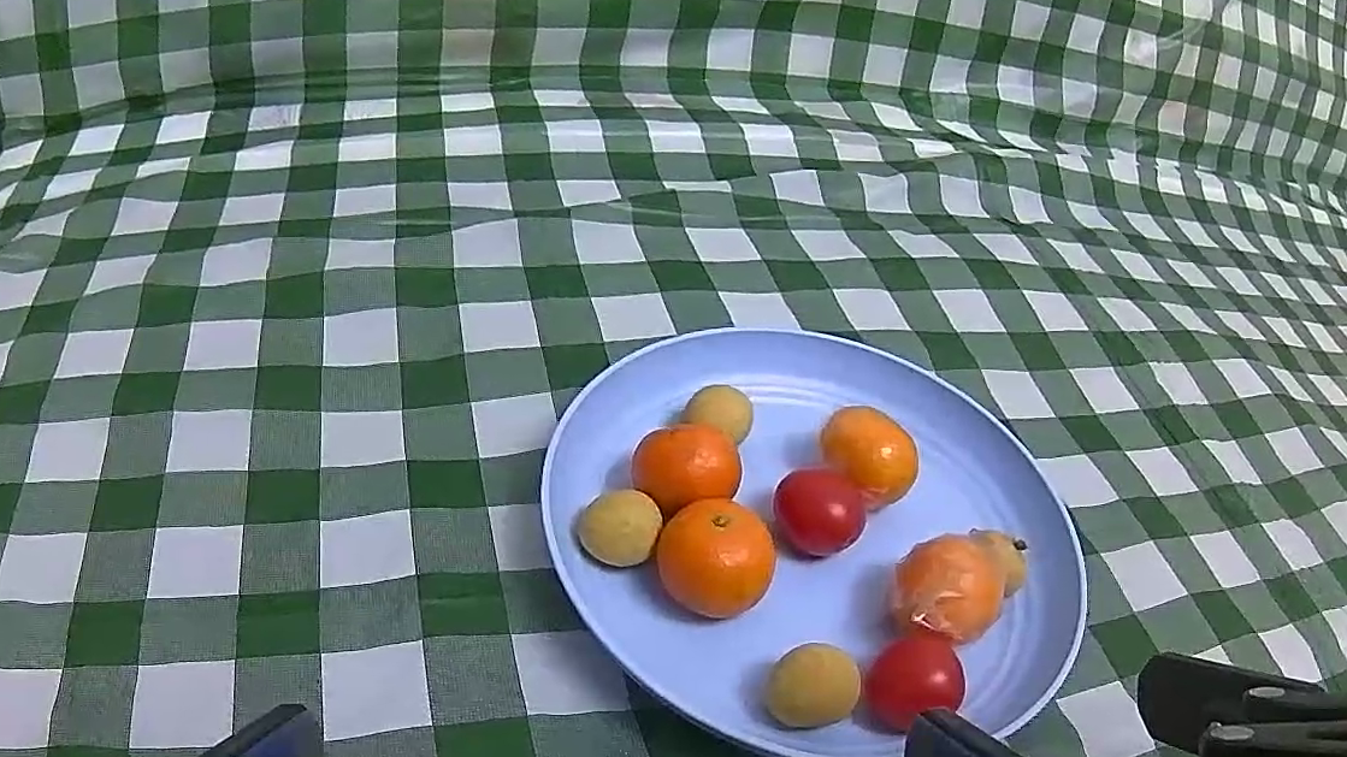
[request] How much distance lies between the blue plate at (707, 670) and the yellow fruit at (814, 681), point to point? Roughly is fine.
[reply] Straight line: 0.04m.
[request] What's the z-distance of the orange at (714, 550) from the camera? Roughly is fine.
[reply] Depth: 0.28m.
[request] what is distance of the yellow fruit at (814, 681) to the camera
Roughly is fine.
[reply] It's roughly 0.26m from the lens.
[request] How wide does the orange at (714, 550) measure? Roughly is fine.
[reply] About 0.04m across.
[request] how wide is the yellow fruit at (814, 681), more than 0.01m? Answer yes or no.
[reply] Yes.
